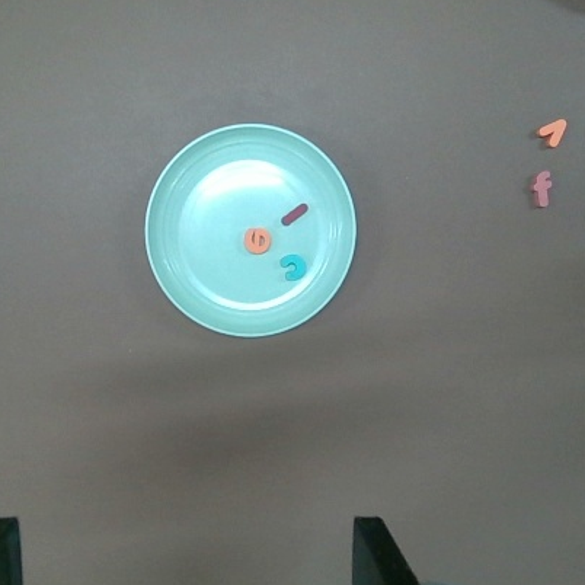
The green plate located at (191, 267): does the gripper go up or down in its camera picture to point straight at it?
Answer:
up
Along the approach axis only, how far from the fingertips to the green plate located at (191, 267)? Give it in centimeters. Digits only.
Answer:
39.6
